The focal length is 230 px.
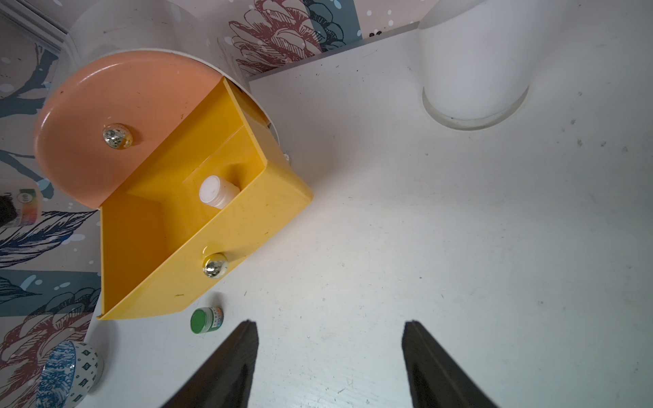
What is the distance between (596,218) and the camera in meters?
0.223

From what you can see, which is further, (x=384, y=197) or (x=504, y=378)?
(x=384, y=197)

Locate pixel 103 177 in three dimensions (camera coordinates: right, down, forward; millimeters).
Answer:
(-246, -25, 251)

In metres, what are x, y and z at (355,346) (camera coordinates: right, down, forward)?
(0.034, 0.165, 0.278)

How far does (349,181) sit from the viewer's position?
346 millimetres

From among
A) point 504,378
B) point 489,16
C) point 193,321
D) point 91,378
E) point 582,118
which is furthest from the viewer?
point 91,378

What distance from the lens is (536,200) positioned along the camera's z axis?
0.809 ft

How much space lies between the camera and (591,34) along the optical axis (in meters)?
0.271

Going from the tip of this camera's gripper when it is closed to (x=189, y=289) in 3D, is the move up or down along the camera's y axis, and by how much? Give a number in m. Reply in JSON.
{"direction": "down", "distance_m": 0.037}

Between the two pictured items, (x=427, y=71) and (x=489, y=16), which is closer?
(x=489, y=16)

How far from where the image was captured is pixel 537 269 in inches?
9.05

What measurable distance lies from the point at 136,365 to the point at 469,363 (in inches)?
21.33

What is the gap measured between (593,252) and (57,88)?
497 mm

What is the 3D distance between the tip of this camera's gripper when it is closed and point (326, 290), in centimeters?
22.6

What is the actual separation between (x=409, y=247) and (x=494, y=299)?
0.096m

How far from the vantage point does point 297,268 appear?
340mm

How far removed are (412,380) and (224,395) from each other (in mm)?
65

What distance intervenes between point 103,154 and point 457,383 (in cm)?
33.0

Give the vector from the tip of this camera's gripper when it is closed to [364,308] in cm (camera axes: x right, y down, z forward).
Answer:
(4.6, 7.4, 19.1)

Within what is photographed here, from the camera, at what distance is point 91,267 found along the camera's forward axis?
0.574 metres

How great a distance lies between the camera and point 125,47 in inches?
7.85

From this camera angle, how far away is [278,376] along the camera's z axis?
0.306m

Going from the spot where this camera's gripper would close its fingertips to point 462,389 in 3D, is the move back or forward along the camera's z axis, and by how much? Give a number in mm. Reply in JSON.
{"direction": "back", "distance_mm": 35}

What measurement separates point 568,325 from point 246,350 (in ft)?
0.942

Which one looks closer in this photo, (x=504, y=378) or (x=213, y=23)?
(x=504, y=378)

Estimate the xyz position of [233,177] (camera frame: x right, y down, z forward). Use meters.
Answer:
(-0.126, -0.030, 0.306)

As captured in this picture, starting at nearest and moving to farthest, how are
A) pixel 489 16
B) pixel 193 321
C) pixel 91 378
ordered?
pixel 489 16
pixel 193 321
pixel 91 378
